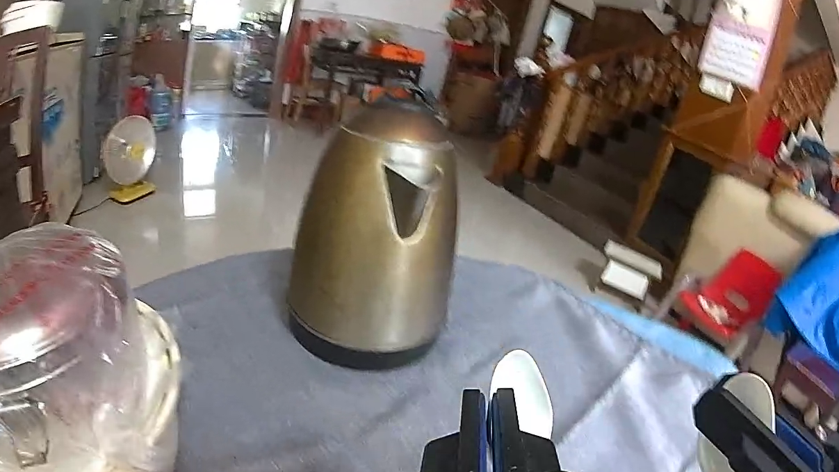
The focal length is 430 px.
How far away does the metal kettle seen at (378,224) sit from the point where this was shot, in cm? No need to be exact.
31 centimeters.
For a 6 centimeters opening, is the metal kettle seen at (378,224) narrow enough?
No.
